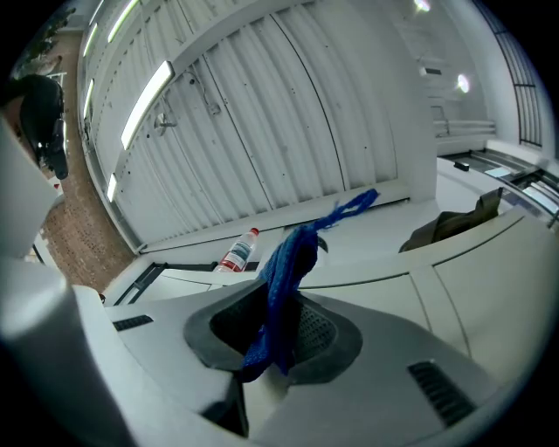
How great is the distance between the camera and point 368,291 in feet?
0.36

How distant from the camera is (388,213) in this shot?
2.776 feet

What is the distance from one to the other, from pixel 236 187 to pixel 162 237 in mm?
2268

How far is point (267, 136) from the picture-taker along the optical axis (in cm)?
100.0

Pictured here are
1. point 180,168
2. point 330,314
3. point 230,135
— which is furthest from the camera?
point 180,168

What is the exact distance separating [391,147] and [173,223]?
2.96 meters

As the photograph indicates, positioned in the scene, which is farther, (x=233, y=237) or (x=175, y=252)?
(x=175, y=252)

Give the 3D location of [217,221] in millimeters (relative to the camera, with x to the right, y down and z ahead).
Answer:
(-809, 4, 1608)

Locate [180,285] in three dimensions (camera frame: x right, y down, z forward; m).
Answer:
(-0.225, 0.147, 0.240)

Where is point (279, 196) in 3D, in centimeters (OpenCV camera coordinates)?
(0.2, -23.6, 126.9)

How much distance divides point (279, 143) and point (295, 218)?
0.66m

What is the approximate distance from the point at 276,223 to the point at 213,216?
0.90 meters

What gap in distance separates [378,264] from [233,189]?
4.572ft

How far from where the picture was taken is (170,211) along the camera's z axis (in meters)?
1.73

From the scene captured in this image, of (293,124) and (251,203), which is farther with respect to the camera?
(251,203)

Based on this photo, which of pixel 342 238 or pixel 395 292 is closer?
pixel 395 292

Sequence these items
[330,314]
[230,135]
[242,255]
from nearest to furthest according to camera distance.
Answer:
[330,314] < [242,255] < [230,135]

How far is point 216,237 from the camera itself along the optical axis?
143.7cm

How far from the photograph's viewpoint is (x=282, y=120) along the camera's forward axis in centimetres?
91.2

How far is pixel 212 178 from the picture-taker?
4.261 ft

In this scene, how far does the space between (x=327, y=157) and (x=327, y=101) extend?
1.459 ft

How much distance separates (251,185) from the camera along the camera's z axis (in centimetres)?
126.9

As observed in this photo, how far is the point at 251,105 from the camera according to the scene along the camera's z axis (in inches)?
34.45
